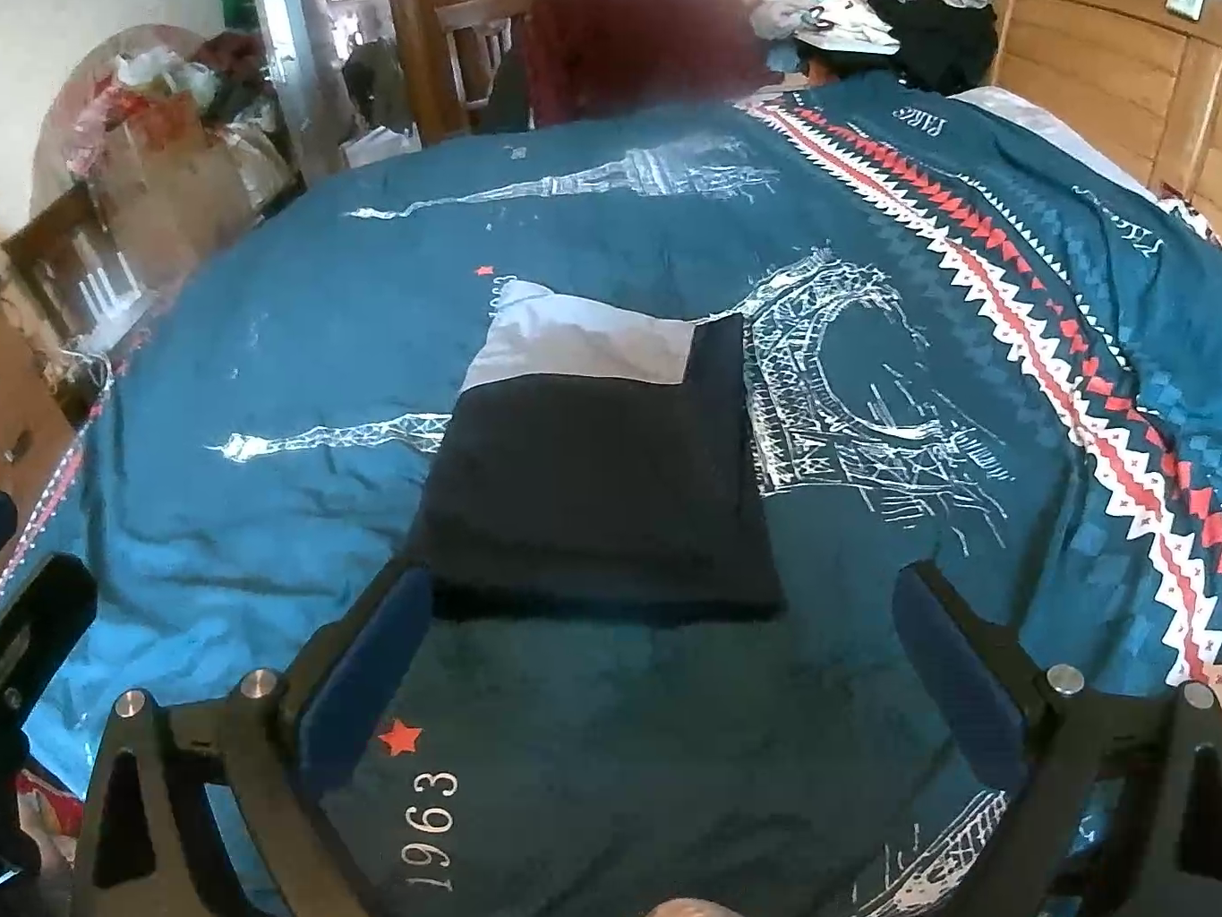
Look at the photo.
Q1. Measured side to side, is the dark garment located at 571,495 larger than 0.1 m?
A1. Yes.

